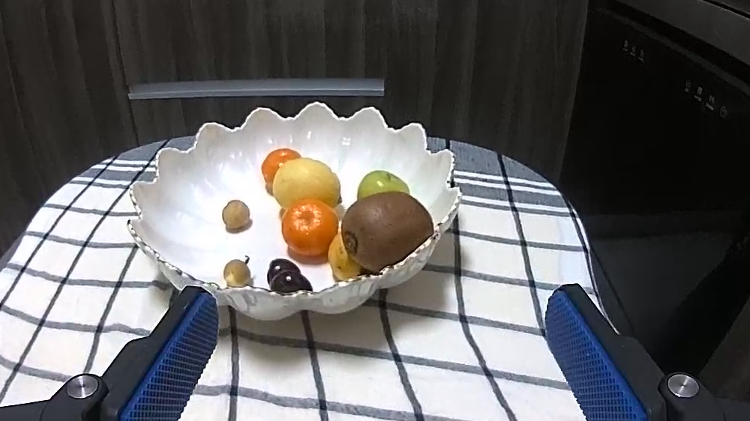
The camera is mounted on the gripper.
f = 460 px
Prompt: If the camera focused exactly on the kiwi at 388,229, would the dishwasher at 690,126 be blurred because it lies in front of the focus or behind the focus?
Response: behind the focus

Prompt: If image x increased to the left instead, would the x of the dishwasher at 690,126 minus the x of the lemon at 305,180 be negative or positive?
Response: negative

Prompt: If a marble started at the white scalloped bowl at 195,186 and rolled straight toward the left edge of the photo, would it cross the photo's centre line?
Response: no

